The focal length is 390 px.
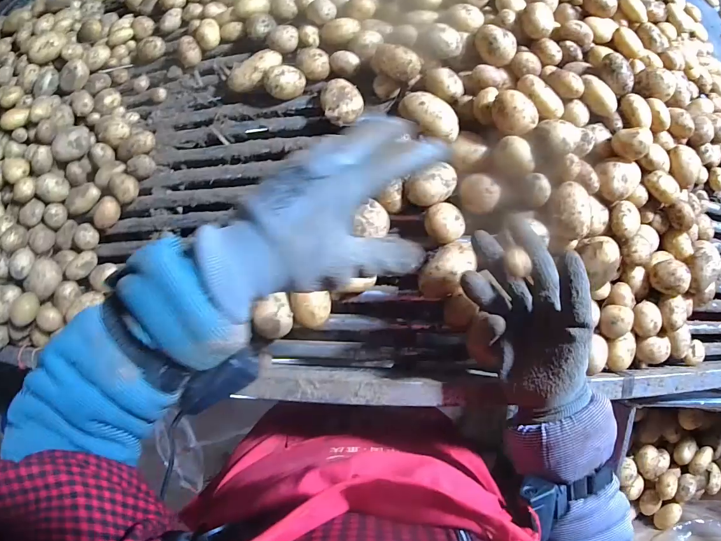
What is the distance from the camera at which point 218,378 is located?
10.38 inches

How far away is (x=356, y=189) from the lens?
24.2cm

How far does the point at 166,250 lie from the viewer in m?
0.22

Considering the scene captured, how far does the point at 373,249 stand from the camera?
263 millimetres

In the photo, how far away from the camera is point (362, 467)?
24.6 cm

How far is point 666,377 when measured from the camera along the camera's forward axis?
0.35m

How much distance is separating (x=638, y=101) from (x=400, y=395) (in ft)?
1.43

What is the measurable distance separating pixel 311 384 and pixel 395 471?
14.3 cm

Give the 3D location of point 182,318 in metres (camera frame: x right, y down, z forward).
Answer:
(-0.100, 0.025, 0.202)

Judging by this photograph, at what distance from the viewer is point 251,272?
231 millimetres

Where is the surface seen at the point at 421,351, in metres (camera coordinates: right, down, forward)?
(0.068, 0.088, 0.421)

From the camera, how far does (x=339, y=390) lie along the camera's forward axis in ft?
1.21

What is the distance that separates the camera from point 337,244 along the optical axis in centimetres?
24.8

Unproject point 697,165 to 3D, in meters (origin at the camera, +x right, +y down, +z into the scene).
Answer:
(0.436, -0.150, 0.352)

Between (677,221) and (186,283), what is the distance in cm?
52.9

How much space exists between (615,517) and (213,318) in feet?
1.29

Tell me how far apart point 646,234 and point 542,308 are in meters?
0.22
